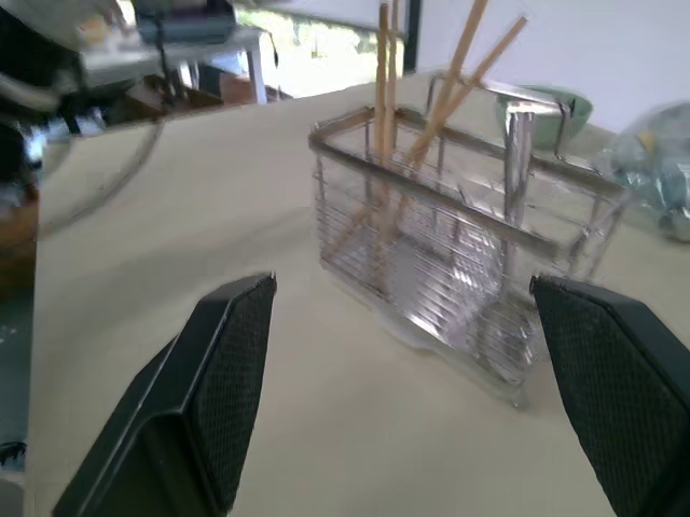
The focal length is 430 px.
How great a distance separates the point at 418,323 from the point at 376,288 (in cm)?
4.9

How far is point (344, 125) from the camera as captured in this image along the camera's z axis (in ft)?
1.087

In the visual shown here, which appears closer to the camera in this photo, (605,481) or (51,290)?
(605,481)

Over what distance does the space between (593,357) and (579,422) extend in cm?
1.4

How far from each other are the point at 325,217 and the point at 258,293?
27.8 cm

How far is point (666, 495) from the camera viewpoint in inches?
2.39

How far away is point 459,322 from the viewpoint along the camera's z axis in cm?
31.0

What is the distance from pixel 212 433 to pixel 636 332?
67 mm

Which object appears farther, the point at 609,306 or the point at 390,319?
the point at 390,319

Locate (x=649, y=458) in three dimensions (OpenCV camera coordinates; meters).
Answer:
(0.045, 0.029, 0.061)

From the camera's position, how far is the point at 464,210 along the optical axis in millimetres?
230

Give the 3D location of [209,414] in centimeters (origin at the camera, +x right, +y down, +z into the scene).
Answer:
(-1.9, 2.3, 6.1)

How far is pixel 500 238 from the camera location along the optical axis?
0.737 ft

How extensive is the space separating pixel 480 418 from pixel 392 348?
7.8 cm

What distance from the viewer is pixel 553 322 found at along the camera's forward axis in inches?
3.57

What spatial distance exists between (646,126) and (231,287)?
56.1 cm

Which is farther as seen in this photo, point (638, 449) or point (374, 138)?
point (374, 138)

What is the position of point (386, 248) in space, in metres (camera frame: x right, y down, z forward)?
(0.037, -0.008, 0.340)

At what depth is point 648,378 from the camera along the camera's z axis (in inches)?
2.41

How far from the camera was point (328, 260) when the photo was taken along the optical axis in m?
0.383

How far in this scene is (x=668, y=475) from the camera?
6.0 centimetres
